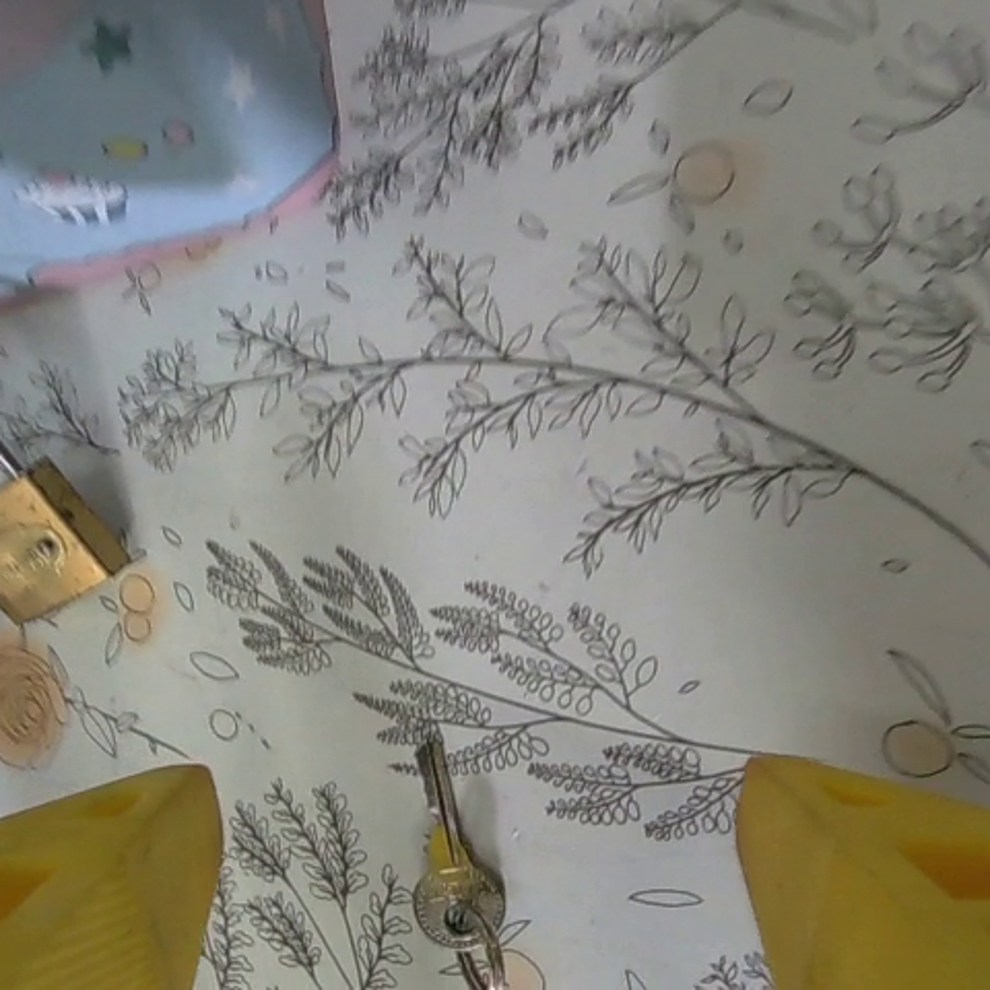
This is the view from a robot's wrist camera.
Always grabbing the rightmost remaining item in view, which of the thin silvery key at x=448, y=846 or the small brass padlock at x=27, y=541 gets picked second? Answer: The small brass padlock
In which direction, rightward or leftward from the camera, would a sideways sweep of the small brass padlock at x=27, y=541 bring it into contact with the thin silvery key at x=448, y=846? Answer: Rightward
